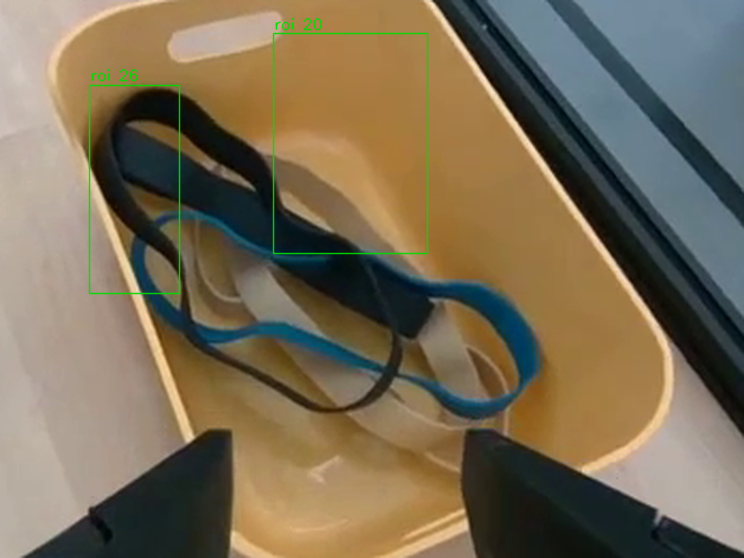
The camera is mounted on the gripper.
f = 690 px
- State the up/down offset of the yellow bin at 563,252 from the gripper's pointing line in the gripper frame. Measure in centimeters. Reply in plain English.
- A correction of 0.3 cm up.
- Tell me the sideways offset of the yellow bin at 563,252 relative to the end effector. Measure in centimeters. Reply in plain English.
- 8.3 cm to the right, more or less.
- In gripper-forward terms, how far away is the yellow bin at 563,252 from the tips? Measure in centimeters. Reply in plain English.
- 12.7 cm along the approach axis.
